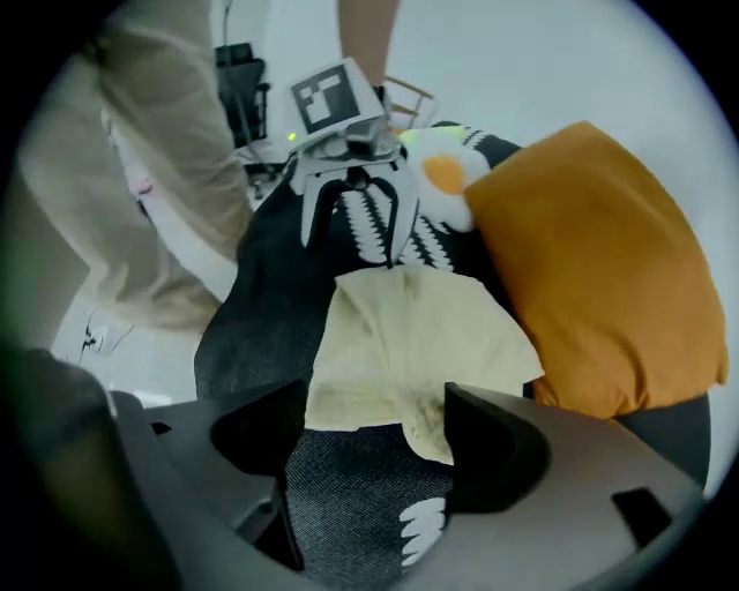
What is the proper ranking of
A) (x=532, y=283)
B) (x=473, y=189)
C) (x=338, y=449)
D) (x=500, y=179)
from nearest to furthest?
(x=338, y=449) → (x=532, y=283) → (x=500, y=179) → (x=473, y=189)

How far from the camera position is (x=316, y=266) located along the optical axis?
0.237m

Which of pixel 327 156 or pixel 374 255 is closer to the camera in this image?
pixel 327 156

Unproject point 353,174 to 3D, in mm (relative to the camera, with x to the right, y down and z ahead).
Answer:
(-19, -131, 162)

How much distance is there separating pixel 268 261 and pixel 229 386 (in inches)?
6.84

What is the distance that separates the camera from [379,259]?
0.268 meters

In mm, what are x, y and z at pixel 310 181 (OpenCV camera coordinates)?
(-66, -123, 158)

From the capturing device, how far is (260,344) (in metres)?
0.165

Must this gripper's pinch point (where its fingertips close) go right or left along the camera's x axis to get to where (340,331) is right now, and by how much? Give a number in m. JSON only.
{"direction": "left", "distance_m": 0.027}

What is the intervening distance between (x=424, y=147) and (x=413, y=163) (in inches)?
3.11

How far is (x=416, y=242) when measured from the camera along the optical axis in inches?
12.52

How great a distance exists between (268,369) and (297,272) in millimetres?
131

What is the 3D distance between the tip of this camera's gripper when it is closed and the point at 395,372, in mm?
64

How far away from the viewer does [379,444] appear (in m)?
0.124

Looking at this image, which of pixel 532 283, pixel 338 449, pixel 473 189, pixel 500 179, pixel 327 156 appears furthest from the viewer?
pixel 473 189

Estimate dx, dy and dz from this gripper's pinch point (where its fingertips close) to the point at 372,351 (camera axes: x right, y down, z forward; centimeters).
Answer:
(0.7, 0.1, 6.5)

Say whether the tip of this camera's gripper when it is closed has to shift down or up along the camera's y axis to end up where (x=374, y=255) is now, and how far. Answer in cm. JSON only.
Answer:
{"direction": "up", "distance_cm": 12.0}

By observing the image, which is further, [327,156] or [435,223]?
[435,223]

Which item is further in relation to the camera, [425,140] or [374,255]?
[425,140]

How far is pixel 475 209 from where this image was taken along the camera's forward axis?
34.8 cm

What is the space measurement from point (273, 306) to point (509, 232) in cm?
39.4

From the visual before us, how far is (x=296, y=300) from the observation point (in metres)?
0.202

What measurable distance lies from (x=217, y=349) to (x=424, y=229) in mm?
414

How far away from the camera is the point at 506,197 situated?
0.262 meters

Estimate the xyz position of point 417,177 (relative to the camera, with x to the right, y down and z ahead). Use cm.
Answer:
(11.9, -31.9, 39.8)

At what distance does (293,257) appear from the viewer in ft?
0.791
